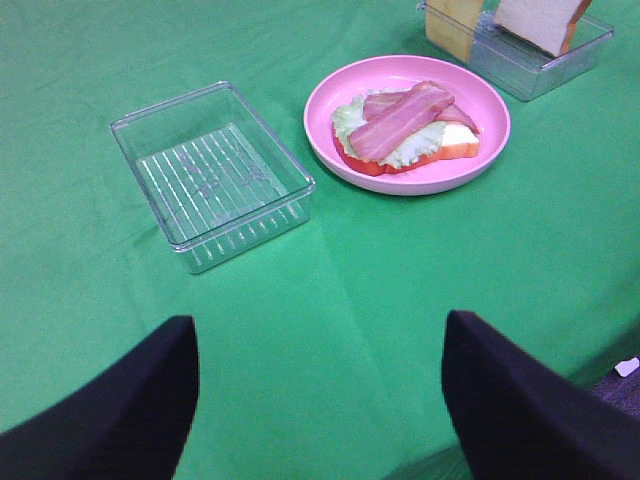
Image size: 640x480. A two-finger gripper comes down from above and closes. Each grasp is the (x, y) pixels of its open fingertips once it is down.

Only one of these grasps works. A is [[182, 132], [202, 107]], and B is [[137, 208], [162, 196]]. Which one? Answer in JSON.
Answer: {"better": "B", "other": "off_balance"}

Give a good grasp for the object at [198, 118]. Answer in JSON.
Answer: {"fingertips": [[246, 156], [282, 135]]}

